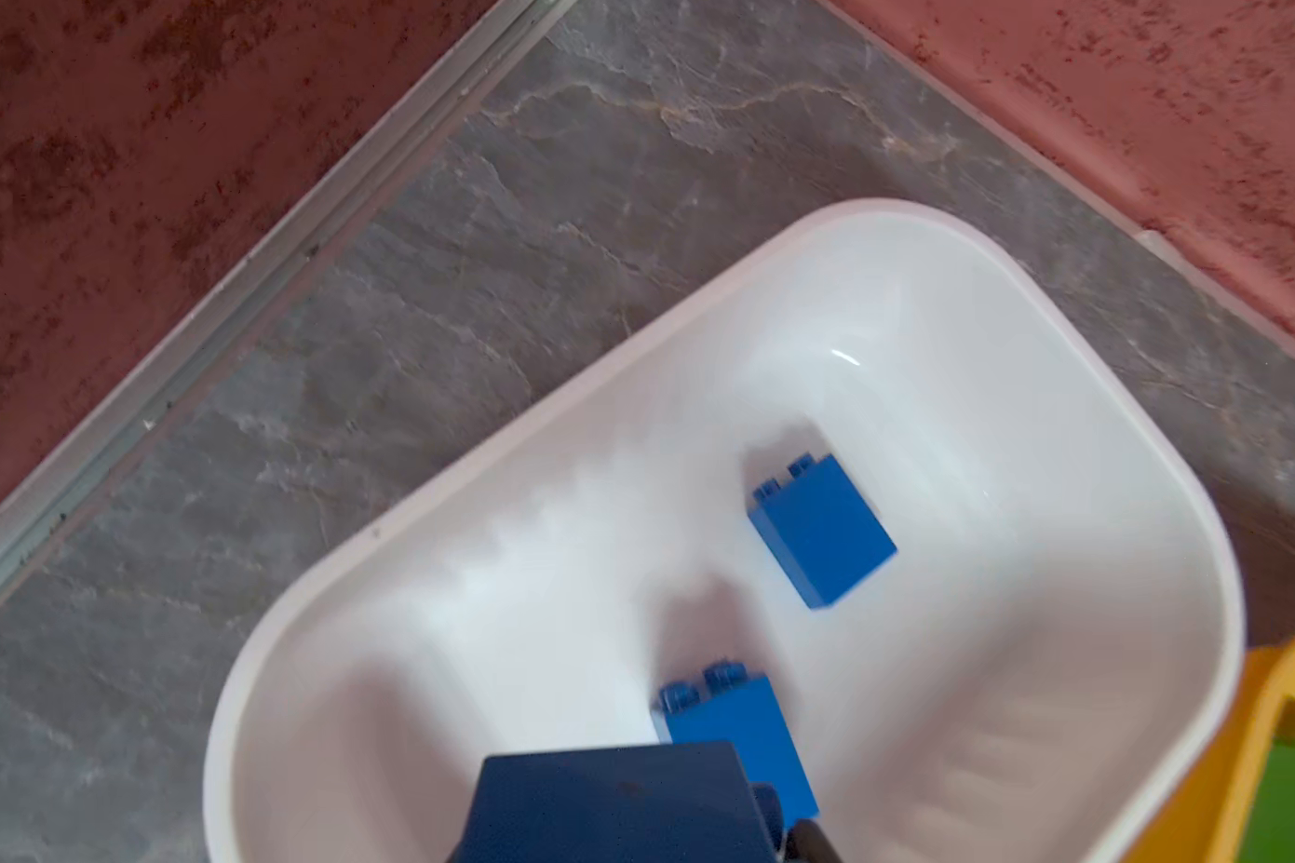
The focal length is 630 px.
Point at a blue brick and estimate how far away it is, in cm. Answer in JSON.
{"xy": [816, 522], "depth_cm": 20.7}
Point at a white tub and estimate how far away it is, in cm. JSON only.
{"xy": [1008, 689], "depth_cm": 21.0}
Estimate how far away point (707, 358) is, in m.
0.204
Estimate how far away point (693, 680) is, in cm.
20.7
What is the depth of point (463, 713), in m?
0.196
